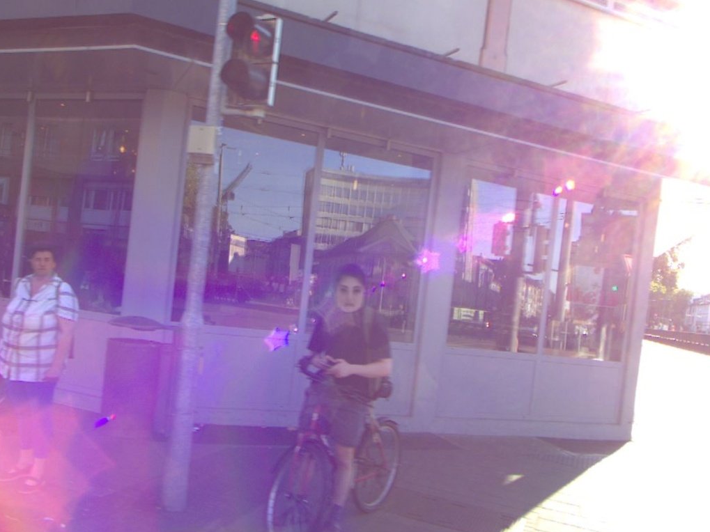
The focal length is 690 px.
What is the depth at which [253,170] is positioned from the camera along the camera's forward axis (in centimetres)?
1247

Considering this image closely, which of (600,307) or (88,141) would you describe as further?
(88,141)

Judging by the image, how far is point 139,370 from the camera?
4181mm

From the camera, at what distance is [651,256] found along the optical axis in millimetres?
9337

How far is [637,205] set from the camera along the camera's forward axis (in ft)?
31.3

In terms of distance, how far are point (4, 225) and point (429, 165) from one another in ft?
42.3

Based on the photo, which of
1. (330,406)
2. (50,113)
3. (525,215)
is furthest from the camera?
(525,215)

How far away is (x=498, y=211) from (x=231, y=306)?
535cm

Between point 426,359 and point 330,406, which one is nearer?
point 330,406

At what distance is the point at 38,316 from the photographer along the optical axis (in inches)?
176

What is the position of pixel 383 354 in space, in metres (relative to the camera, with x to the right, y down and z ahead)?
(0.18, 0.54, 4.27)

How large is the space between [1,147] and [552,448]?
35.4ft

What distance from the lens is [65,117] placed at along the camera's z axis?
10.4 meters

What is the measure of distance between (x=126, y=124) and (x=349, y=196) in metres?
5.11

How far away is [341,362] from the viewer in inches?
170

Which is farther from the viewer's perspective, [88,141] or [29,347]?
[88,141]

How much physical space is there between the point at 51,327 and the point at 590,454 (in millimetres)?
6305

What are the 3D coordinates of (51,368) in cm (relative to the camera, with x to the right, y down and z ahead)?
(-202, 66, 449)

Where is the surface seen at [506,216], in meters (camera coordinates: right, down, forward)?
(2.94, -0.91, 13.65)

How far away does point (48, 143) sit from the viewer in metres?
12.8

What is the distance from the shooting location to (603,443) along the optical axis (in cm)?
889

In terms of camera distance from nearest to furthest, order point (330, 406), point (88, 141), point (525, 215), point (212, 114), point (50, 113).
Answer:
point (330, 406) → point (212, 114) → point (50, 113) → point (88, 141) → point (525, 215)

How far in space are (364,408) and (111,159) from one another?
36.0 ft
